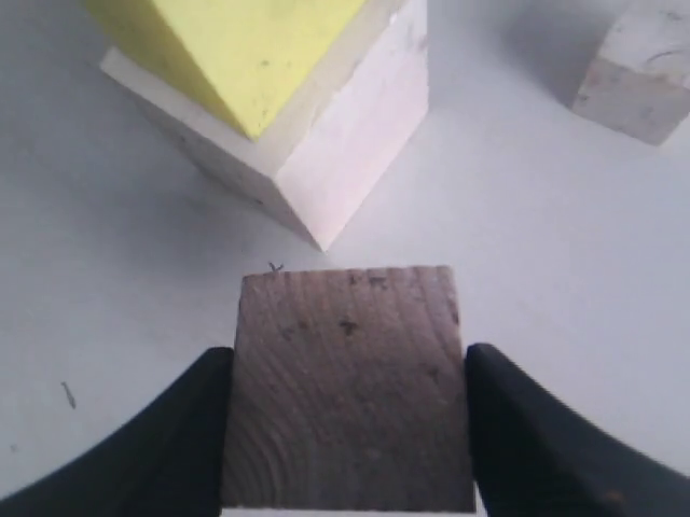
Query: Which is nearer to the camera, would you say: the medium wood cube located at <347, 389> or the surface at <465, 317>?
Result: the medium wood cube located at <347, 389>
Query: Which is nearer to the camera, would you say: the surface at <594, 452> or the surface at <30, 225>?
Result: the surface at <594, 452>
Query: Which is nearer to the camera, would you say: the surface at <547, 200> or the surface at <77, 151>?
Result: the surface at <547, 200>
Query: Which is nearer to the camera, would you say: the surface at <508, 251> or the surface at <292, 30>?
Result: the surface at <292, 30>
